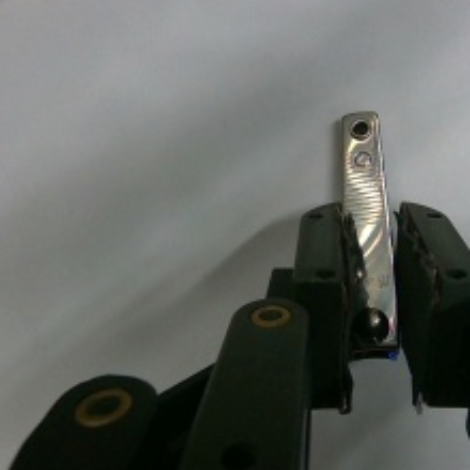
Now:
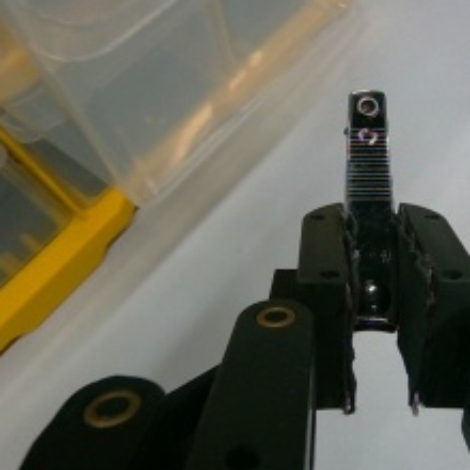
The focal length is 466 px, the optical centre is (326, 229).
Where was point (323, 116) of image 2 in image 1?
out of view
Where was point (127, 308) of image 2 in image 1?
out of view
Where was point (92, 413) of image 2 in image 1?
on the gripper
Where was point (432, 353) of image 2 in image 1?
on the gripper
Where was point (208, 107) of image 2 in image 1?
out of view
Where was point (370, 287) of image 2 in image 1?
on the gripper
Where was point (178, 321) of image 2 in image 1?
[44, 96]
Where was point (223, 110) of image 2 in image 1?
out of view
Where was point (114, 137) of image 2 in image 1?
out of view
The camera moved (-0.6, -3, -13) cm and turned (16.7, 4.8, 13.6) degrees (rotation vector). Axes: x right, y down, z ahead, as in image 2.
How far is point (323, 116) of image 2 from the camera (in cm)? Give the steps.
In image 1: out of view, so can't triangulate
Estimated depth ≈ 30.5 cm
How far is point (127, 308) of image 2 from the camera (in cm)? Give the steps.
In image 1: out of view, so can't triangulate
Estimated depth ≈ 24.7 cm
